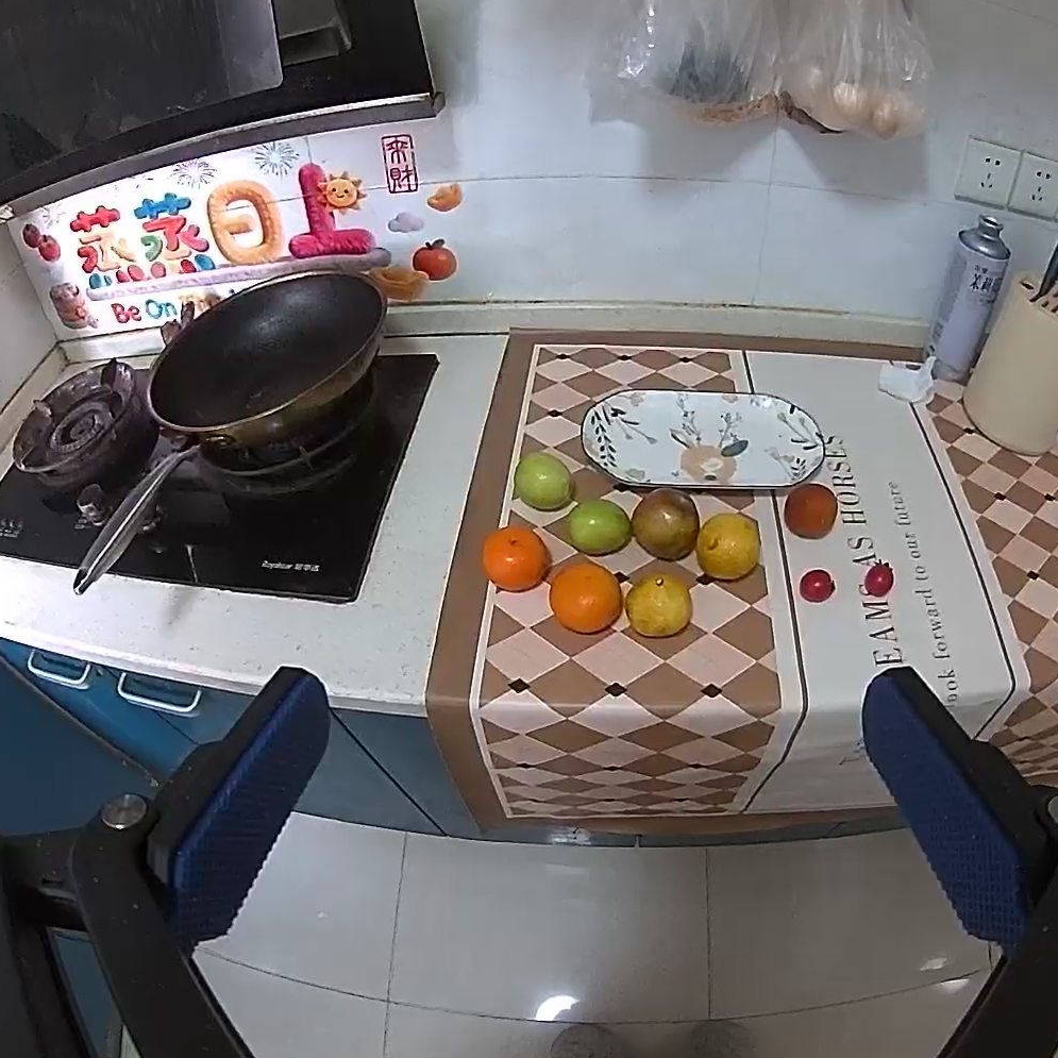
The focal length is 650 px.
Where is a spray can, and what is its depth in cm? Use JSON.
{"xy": [980, 255], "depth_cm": 70.0}
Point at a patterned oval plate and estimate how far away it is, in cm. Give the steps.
Location: (643, 437)
Opposite edges: (581, 437), (823, 443)
Size in pixels = √((823 - 581)² + (443 - 437)²) = 242 px
Physical size ≈ 27.6 cm
Depth = focal length · physical size / size in pixels = 650 · 27.6 / 242 = 74.1 cm
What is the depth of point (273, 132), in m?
0.604
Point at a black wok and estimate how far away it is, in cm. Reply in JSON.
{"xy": [266, 360], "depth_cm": 75.4}
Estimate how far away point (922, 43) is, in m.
0.517
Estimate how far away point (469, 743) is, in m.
0.562
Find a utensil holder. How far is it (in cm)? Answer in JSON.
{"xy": [1034, 370], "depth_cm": 65.8}
